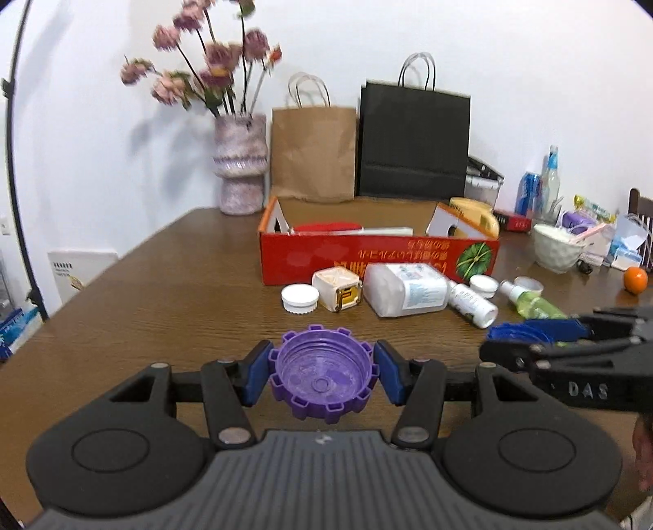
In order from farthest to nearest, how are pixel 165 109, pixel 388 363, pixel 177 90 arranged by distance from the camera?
pixel 165 109, pixel 177 90, pixel 388 363

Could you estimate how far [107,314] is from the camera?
0.298 metres

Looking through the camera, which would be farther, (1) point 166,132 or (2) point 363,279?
(1) point 166,132

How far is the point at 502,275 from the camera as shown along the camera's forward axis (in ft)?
1.449

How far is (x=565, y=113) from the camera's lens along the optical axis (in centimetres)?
62.6

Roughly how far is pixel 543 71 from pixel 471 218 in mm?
610

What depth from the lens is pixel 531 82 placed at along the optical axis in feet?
1.982

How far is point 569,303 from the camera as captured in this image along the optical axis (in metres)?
0.361

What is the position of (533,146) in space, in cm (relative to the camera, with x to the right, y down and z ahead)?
(61.7, -37.2, 69.1)

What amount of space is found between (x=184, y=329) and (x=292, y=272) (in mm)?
151

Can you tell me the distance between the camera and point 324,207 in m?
0.575

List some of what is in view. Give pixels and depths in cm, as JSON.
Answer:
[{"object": "purple toothed cap", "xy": [322, 381], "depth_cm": 13.8}, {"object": "wooden table", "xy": [163, 294], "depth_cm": 35.0}, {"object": "open red cardboard box", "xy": [379, 256], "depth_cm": 37.6}]

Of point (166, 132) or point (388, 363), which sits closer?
point (388, 363)

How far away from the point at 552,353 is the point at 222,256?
1.483 feet

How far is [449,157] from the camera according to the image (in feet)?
2.056

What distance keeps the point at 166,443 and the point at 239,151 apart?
66.9 centimetres

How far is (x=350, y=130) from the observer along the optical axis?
0.657 metres

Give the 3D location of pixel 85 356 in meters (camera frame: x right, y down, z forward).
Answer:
(-0.242, 0.086, 0.228)
